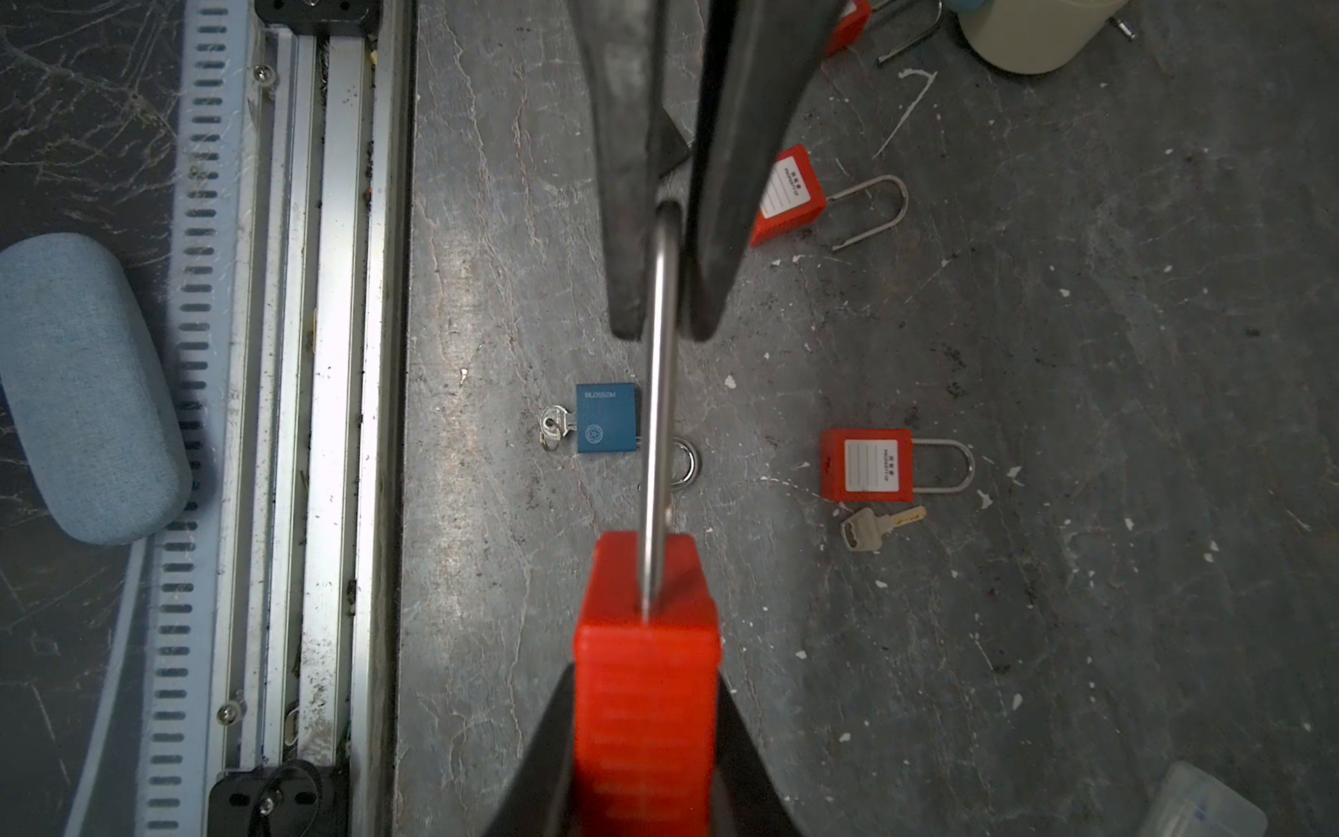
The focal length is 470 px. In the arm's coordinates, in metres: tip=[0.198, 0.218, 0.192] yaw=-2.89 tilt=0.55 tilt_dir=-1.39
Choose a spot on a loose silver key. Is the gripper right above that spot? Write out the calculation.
Loose silver key: at (877, 525)
Going straight down, the gripper lands at: (635, 686)
Gap right in the picture: about 0.154 m
Gap up in the picture: about 0.005 m
Picture right, in the arm's axes = (cos(yaw), sin(yaw)) = (cos(-2.89), sin(-2.89)) = (-0.969, -0.249)
Picture up, in the arm's axes = (-sin(yaw), cos(yaw)) = (0.249, -0.969)
Move = gap right * picture right + gap up * picture up = 0.154 * (-0.969, -0.249) + 0.005 * (0.249, -0.969) = (-0.148, -0.043) m
Goal = tip + move = (0.198, 0.218) + (-0.148, -0.043) = (0.050, 0.175) m
Length of the move = sqrt((-0.148)^2 + (-0.043)^2) = 0.154 m
Lined up (within 0.02 m)? 0.154 >= 0.02, so no
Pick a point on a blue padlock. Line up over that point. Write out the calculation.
Blue padlock: at (608, 419)
Going straight down, the gripper lands at: (635, 686)
Gap right in the picture: about -0.008 m
Gap up in the picture: about 0.063 m
Picture right, in the arm's axes = (cos(yaw), sin(yaw)) = (cos(-2.89), sin(-2.89)) = (-0.969, -0.249)
Picture up, in the arm's axes = (-sin(yaw), cos(yaw)) = (0.249, -0.969)
Move = gap right * picture right + gap up * picture up = -0.008 * (-0.969, -0.249) + 0.063 * (0.249, -0.969) = (0.023, -0.059) m
Goal = tip + move = (0.198, 0.218) + (0.023, -0.059) = (0.221, 0.159) m
Length of the move = sqrt(0.023^2 + (-0.059)^2) = 0.063 m
Lined up before the move (within 0.02 m)? 0.063 >= 0.02, so no
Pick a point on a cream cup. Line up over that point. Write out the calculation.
Cream cup: at (1035, 28)
Going straight down, the gripper lands at: (635, 686)
Gap right in the picture: about 0.240 m
Gap up in the picture: about 0.274 m
Picture right, in the arm's axes = (cos(yaw), sin(yaw)) = (cos(-2.89), sin(-2.89)) = (-0.969, -0.249)
Picture up, in the arm's axes = (-sin(yaw), cos(yaw)) = (0.249, -0.969)
Move = gap right * picture right + gap up * picture up = 0.240 * (-0.969, -0.249) + 0.274 * (0.249, -0.969) = (-0.164, -0.325) m
Goal = tip + move = (0.198, 0.218) + (-0.164, -0.325) = (0.034, -0.107) m
Length of the move = sqrt((-0.164)^2 + (-0.325)^2) = 0.364 m
Lined up before the move (within 0.02 m)? 0.364 >= 0.02, so no
